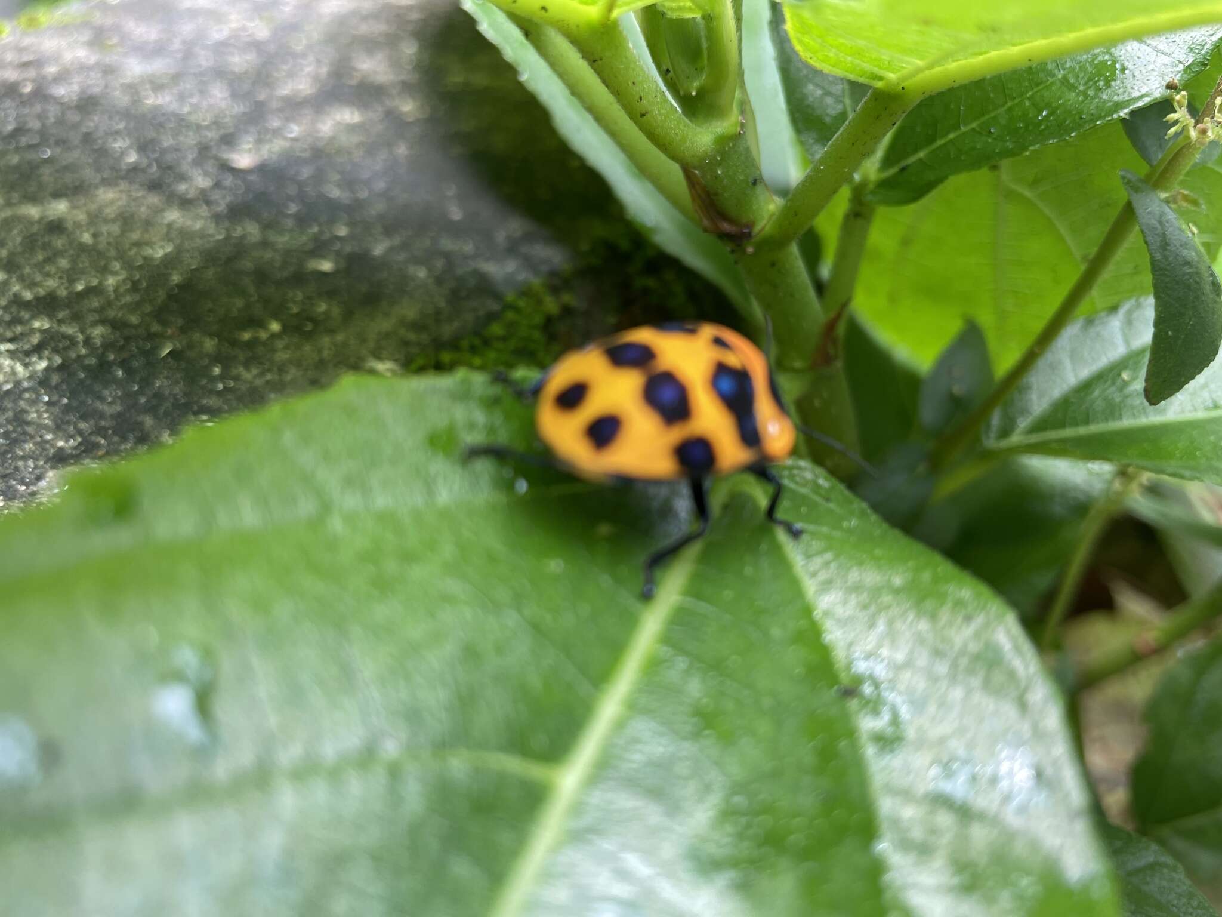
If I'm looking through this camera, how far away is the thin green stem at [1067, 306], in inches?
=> 4.5 in.
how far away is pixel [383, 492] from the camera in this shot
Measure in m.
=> 0.087 m.
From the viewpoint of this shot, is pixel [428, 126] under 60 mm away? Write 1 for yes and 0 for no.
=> 0
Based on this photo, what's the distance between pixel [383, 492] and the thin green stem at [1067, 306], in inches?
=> 2.6 in.
